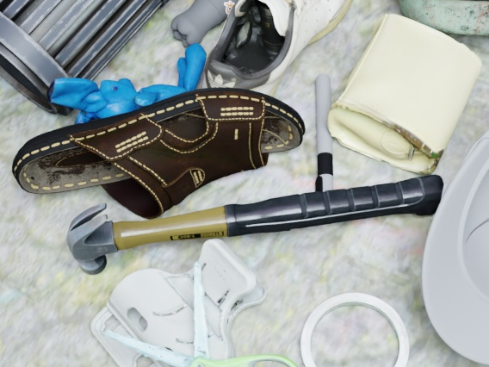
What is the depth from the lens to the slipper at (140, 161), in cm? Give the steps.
Edge pixels: (29, 192), (299, 116)
Actual span across the view ≈ 25.5 cm
Span in the image = sqrt((299 - 29)^2 + (192 - 116)^2) = 280 px
Focal length ≈ 790 px
Distance = focal length * actual span / span in the image = 790 * 25.5 / 280 = 71.9 cm
